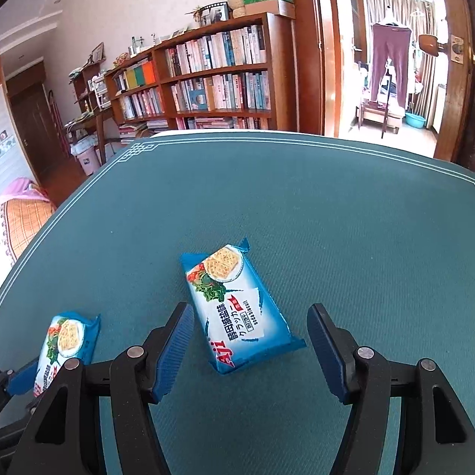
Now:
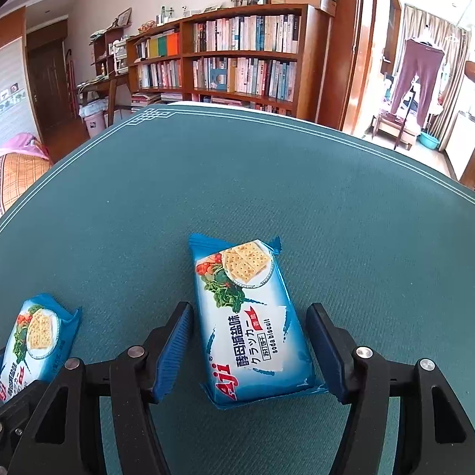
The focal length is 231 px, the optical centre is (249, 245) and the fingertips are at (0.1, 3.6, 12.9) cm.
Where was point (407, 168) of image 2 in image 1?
[373, 157]
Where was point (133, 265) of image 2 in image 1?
[139, 279]
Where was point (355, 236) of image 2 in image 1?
[333, 227]
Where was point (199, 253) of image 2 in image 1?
[187, 267]
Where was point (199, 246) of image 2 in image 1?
[187, 262]
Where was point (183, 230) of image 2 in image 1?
[177, 246]
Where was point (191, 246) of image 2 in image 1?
[181, 263]
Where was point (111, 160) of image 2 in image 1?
[108, 198]
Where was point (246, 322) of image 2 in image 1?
[230, 306]
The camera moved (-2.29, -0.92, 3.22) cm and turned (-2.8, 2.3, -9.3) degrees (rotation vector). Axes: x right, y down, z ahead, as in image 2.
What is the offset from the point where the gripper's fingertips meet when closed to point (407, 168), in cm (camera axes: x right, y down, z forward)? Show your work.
In image 1: (373, 157)
Lens distortion: too large to triangulate
Depth by eye ≈ 23.5 cm
Right of the camera ≈ 20.6 cm
Down from the camera ≈ -10.1 cm
Offset = (right, down, depth) - fingertips = (20.6, -10.1, 23.5) - (0.1, 3.6, 12.9) = (20.5, -13.7, 10.6) cm
If I closed now, would that point be between the fingertips? no
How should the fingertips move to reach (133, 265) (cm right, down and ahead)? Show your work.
In image 1: (139, 279)
Lens distortion: large, but it has little effect on this depth
Without the rotation = (139, 279) rotated by (2.8, -2.3, 9.3) degrees = (125, 249)
Parallax in y = 249 - 265 = -16 px
Pixels from centre = 249 - 245 = 4 px
Depth = (focal length * move down - pixels from centre * move ahead) / parallax = (231 * (-0.92) - 4 * 3.22) / (-16) = (-212.52 - 12.88) / (-16) = -225.4 / (-16) = 14.1 cm
Right of the camera ≈ -7.8 cm
Down from the camera ≈ 1.3 cm
Offset = (right, down, depth) - fingertips = (-7.8, 1.3, 14.1) - (0.1, 3.6, 12.9) = (-7.9, -2.3, 1.2) cm
If I closed now, would that point be between the fingertips? no
